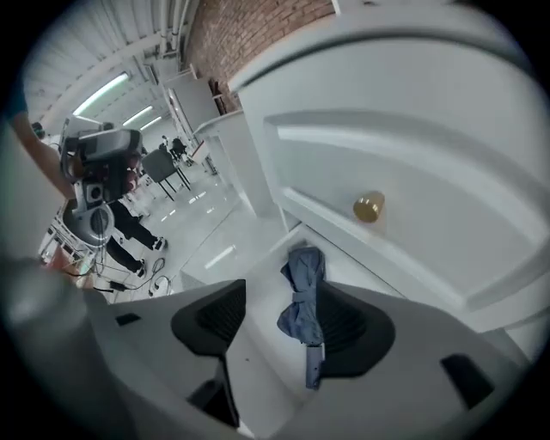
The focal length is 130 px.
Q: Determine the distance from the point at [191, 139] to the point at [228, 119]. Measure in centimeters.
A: About 153.8 cm
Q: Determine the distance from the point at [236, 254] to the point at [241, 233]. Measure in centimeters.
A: About 18.5 cm
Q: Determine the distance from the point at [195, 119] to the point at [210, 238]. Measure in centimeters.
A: About 172.4 cm
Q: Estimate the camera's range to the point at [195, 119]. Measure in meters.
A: About 1.400 m
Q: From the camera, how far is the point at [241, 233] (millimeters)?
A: About 972 mm
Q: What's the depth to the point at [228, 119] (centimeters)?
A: About 56.0 cm
